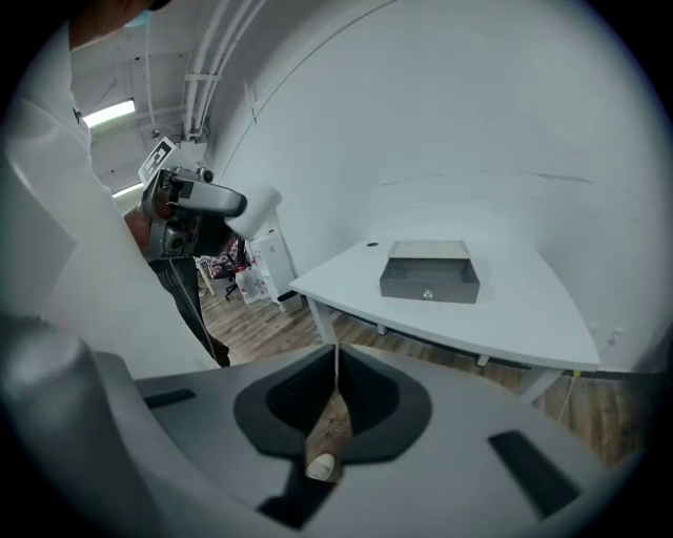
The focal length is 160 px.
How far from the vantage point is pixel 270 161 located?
1.282 metres

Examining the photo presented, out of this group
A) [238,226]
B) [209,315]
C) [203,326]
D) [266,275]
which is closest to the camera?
[238,226]

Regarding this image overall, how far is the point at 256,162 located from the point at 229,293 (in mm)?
2092

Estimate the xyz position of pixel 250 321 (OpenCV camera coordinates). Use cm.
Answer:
(-101.1, 64.2, 168.7)

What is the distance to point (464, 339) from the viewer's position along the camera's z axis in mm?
230

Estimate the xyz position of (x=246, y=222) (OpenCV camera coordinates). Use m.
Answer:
(-0.091, -0.045, 0.144)

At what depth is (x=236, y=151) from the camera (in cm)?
166.2

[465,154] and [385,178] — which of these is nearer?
[465,154]

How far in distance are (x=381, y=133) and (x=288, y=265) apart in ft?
4.930

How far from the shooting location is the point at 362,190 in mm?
856

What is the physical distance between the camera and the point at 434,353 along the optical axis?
2.955 ft

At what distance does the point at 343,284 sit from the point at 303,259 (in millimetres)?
1094

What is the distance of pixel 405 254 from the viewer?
0.463 metres

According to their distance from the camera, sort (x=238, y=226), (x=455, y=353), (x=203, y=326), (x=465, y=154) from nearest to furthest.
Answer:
(x=238, y=226) → (x=465, y=154) → (x=203, y=326) → (x=455, y=353)

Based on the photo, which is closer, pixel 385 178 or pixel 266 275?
pixel 385 178

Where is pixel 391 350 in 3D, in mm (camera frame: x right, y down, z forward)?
(393, 600, 1025)

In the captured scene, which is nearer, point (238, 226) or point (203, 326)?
point (238, 226)

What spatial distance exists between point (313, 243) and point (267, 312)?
42.78 inches

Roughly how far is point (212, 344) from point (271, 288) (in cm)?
111.3

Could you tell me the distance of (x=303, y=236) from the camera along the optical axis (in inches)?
55.55

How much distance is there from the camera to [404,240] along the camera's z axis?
81.6cm

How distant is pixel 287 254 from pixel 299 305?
584mm

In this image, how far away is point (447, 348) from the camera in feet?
2.888
